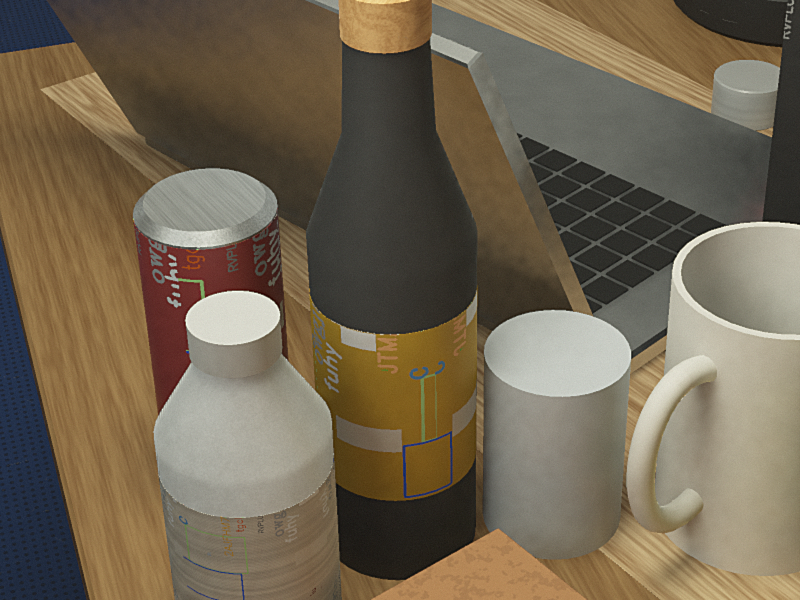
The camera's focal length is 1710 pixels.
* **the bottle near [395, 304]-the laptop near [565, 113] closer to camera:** the bottle
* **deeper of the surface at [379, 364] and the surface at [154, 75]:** the surface at [154, 75]
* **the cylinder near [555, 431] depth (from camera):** 62.3 cm
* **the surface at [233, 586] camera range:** 57.1 cm
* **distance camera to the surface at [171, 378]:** 64.7 cm
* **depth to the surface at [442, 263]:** 57.8 cm
